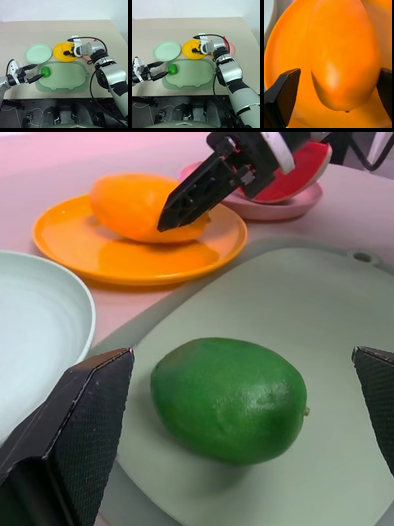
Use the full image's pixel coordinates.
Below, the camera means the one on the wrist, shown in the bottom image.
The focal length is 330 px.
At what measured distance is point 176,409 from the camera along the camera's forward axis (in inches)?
5.28

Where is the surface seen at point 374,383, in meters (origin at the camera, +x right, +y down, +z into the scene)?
(0.050, 0.015, 0.088)

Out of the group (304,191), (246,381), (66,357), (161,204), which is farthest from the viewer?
(304,191)

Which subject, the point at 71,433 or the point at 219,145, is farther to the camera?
the point at 219,145

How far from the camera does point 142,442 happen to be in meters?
0.16

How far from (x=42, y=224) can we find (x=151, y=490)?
0.26m

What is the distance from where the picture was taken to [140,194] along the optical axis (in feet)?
0.93

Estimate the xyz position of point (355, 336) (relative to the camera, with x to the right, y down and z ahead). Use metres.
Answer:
(0.112, 0.006, 0.223)

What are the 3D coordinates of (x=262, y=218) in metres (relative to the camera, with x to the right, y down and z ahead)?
(0.078, -0.130, 0.379)

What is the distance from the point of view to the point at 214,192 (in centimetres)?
26.1

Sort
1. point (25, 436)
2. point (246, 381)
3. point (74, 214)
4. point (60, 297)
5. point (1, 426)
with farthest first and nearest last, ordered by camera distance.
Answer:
point (74, 214) > point (60, 297) > point (1, 426) > point (246, 381) > point (25, 436)

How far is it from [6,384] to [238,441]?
5.26 inches

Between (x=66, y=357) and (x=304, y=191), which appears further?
(x=304, y=191)

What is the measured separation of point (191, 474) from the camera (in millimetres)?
145

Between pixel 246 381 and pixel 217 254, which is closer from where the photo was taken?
pixel 246 381

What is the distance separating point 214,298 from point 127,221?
0.366ft

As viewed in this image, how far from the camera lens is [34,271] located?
24.9cm

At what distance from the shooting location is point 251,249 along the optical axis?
1.045ft

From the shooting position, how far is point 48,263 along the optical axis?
24.5 centimetres

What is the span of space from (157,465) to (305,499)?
0.07 metres

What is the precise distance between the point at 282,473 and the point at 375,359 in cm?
8.4

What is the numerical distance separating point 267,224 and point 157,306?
20.3 cm

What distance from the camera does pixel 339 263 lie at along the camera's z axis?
306mm
